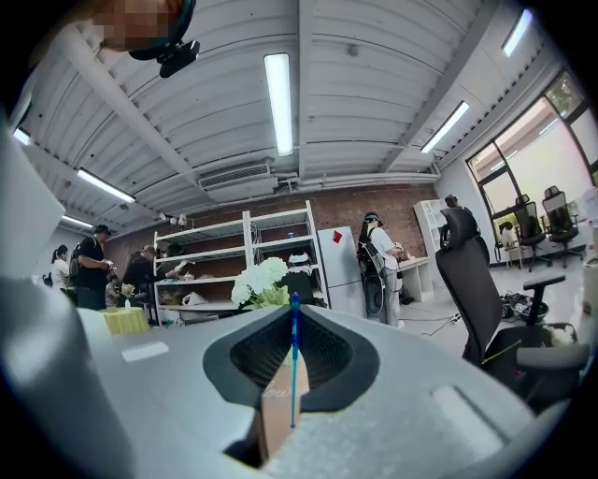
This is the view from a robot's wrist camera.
Input: What's the camera depth reading for the surface at (355, 185)?
a. 9.1 ft
b. 4.6 ft
c. 18.3 ft
Output: a
Input: Is the surface at (215, 265) less than 20 ft out from the lens?
a. No
b. Yes
Output: b
Input: How far away does the surface at (392, 286) sit from the point where this was shot?
a. 2.2 ft
b. 7.3 ft
c. 4.9 ft
d. 3.3 ft
Output: c
Input: between the surface at (388, 119) and the surface at (178, 283) which is further from camera
a. the surface at (178, 283)
b. the surface at (388, 119)
Output: a
Input: In the actual world, the surface at (388, 119) is how far from the surface at (215, 265)?
a. 12.7 ft
b. 25.8 ft
c. 52.3 ft
Output: a
